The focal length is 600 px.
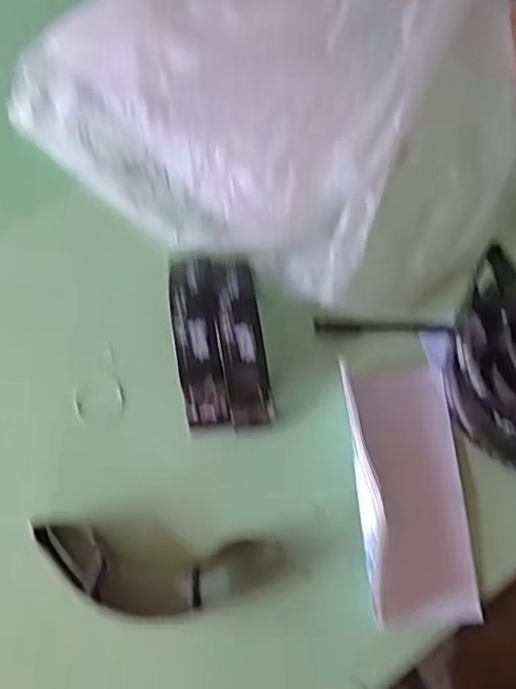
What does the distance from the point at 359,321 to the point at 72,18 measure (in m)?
0.400

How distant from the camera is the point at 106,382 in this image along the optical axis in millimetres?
523

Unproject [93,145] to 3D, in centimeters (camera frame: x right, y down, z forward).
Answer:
(-15.7, -18.9, 57.4)

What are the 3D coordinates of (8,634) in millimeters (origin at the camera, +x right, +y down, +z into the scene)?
(-235, 273, 549)

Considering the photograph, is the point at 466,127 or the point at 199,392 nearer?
the point at 199,392

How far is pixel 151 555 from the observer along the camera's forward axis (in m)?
0.456

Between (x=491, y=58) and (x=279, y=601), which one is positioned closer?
(x=279, y=601)

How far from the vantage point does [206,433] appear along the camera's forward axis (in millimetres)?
504

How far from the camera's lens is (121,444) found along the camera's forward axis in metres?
0.514

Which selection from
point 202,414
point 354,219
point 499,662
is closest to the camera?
point 354,219

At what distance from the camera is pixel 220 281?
1.650 feet

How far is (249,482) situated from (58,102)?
1.332 ft

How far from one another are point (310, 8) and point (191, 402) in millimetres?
343

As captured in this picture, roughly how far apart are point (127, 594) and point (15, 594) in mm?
186

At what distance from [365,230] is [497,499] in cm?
24.7

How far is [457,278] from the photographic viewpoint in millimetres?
540

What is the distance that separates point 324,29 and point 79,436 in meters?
0.404

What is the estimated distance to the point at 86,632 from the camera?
0.583 metres

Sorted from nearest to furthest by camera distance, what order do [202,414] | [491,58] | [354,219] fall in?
[354,219], [202,414], [491,58]

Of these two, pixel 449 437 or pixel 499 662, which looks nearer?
pixel 449 437

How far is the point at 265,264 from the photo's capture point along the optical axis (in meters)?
0.528

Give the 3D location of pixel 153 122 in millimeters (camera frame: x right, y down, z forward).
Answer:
(-94, -199, 542)

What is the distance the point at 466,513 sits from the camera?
48.0 cm
